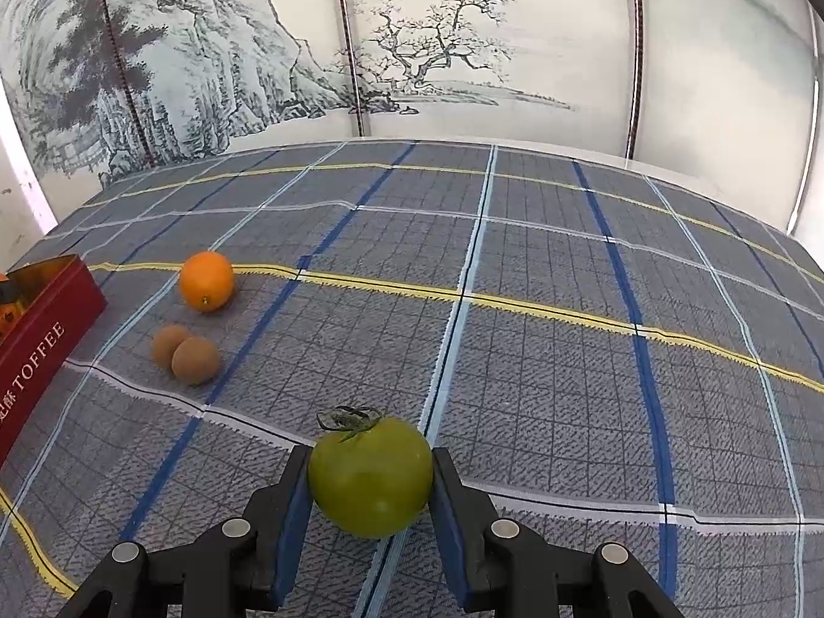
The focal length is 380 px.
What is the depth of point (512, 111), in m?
0.501
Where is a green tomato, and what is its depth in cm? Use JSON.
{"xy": [370, 473], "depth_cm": 9.9}
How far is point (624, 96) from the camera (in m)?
0.404
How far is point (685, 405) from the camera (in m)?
0.135
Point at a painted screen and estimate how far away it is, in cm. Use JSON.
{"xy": [306, 48], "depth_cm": 49.6}
